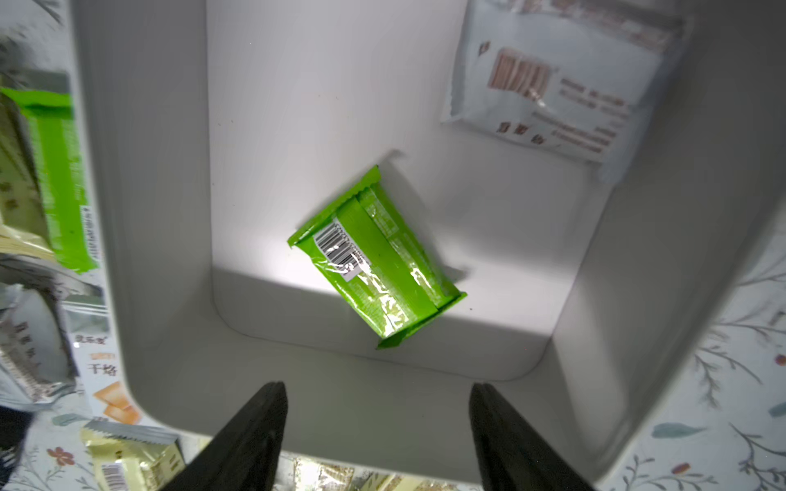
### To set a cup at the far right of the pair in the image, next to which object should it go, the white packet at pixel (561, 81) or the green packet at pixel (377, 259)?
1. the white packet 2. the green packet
1

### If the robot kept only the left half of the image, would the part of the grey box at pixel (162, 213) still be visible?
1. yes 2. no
1

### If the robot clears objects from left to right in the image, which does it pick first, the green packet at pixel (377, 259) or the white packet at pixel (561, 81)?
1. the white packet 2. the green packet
2

